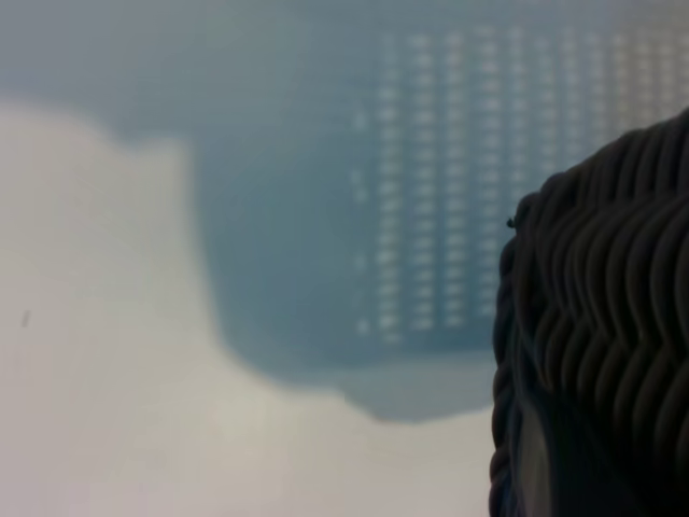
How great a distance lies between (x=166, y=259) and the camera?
191mm

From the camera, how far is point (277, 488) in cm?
21.8

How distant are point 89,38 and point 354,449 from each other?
174 millimetres

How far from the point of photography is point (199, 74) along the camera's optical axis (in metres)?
0.181

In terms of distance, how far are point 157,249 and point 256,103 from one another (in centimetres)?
6.0

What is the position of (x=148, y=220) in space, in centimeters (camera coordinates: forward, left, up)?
(18.7, 6.8, 0.8)

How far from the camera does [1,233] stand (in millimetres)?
174

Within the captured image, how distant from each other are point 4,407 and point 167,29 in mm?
133

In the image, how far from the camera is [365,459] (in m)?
0.226

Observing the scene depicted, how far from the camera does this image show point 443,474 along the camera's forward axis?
24.2cm

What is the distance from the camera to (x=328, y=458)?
0.221m

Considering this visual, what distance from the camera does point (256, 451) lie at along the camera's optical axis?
213mm

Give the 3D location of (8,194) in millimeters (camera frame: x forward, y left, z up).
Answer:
(173, 106, 15)

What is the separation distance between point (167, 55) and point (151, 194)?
0.147ft

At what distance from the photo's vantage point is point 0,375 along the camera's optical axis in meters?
0.183

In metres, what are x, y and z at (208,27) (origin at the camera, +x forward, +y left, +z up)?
(0.179, 0.046, 0.069)

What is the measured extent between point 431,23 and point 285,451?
17.0 cm
